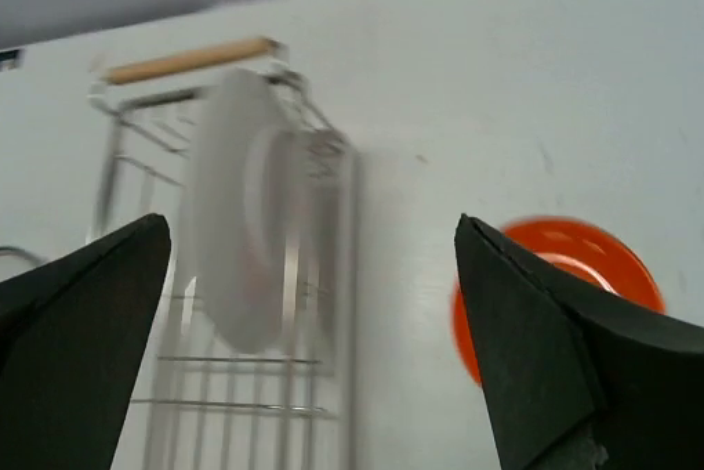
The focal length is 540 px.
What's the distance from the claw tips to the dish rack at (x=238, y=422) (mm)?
Estimated at 392 mm.
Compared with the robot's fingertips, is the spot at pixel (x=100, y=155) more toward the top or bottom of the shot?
The spot at pixel (x=100, y=155) is closer to the top edge than the robot's fingertips.
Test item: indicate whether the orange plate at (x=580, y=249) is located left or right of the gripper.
Easy: right.
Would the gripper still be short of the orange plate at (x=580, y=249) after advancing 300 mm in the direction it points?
No
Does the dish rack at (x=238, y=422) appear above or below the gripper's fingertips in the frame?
In the frame, the dish rack at (x=238, y=422) is below the gripper's fingertips.
